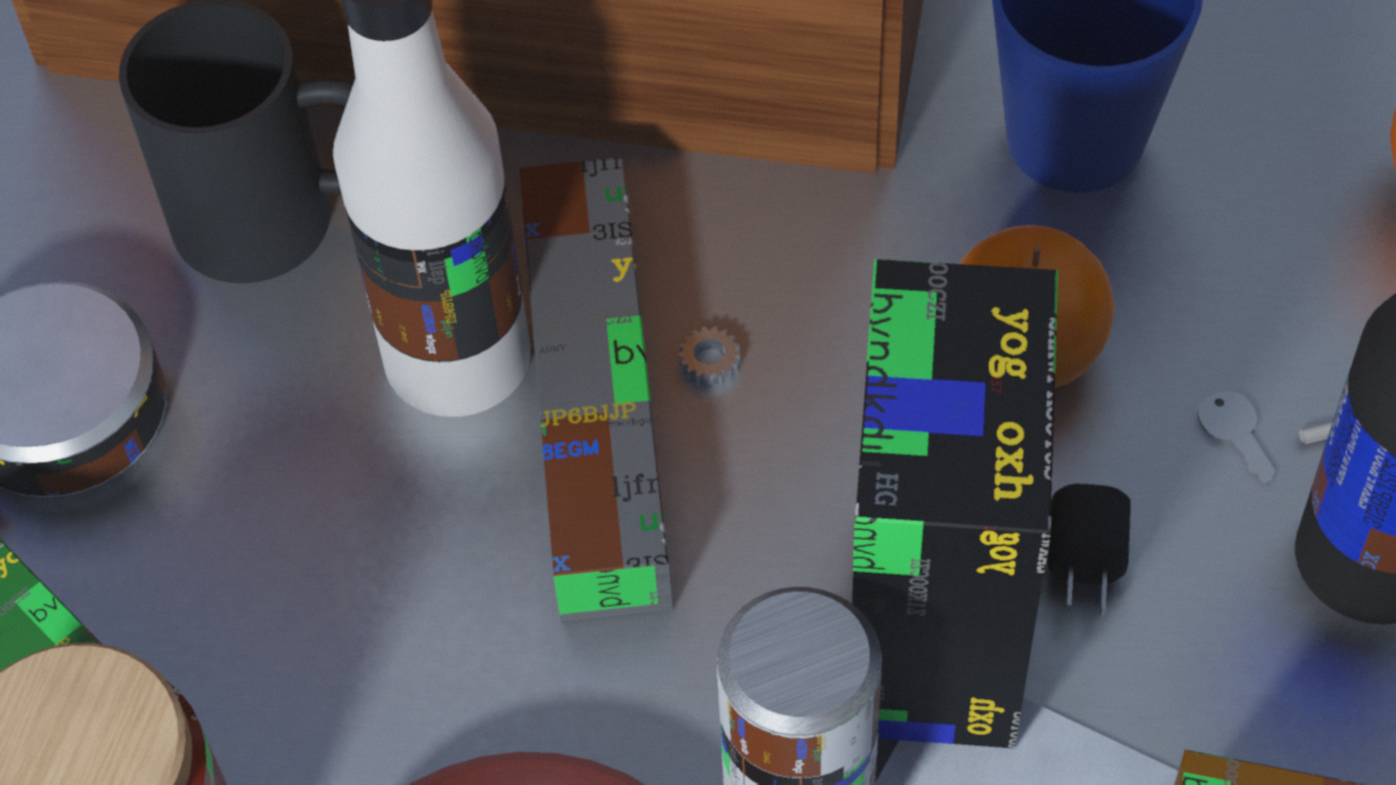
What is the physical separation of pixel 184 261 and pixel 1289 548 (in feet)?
1.53

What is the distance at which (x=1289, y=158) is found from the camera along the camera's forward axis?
1110 millimetres

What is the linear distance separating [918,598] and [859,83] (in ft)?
0.89

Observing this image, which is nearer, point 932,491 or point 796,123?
point 932,491

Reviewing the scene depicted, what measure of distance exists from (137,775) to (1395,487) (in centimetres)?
43.6

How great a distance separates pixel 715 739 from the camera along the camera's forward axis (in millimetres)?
974

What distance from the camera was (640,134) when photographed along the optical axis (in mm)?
1119

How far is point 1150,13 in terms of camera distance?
1081 millimetres

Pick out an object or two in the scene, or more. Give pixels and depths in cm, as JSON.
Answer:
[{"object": "cup", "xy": [1086, 105], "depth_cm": 104.0}, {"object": "box", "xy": [593, 392], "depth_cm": 101.2}]

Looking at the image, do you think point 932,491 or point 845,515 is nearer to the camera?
point 932,491

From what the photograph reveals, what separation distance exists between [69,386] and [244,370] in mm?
75

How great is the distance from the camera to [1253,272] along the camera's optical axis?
107.9 centimetres

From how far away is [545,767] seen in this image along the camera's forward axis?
0.94 meters

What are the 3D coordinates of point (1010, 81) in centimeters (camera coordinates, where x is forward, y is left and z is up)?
(106.0, -12.6, 12.6)

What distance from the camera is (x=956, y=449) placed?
846mm

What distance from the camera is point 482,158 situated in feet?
3.09

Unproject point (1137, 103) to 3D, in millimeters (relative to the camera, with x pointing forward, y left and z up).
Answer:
(1045, -175, 115)

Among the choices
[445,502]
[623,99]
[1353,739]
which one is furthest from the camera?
[623,99]
